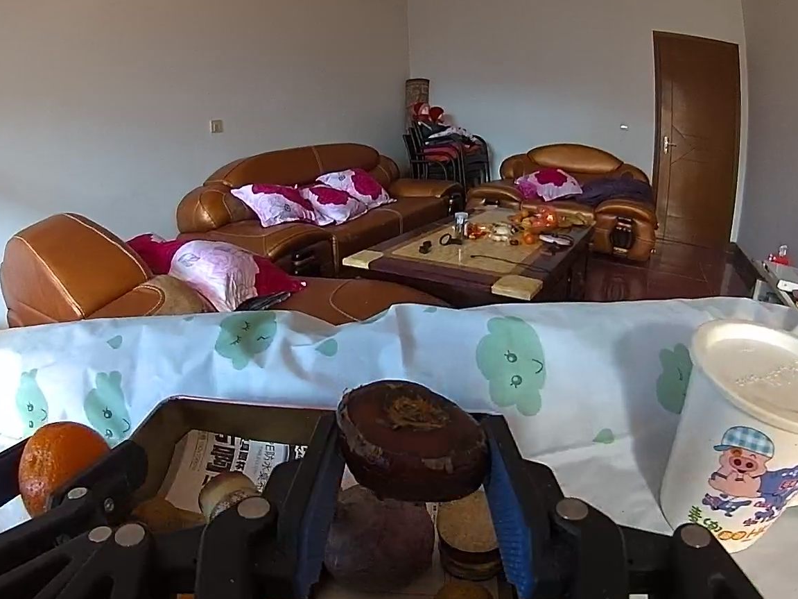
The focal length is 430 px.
Q: With the camera at the origin and axes x right, y down, z forward, what are the coordinates of the lidded cartoon mug in m?
A: (0.141, 0.051, 0.123)
